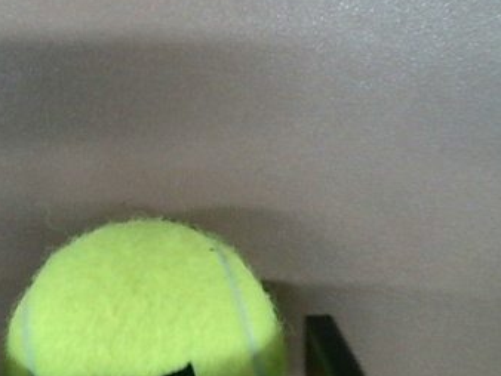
Q1. How far do the arm's fingertips sit from the ball located at <147, 353>?
A1. 4.7 centimetres

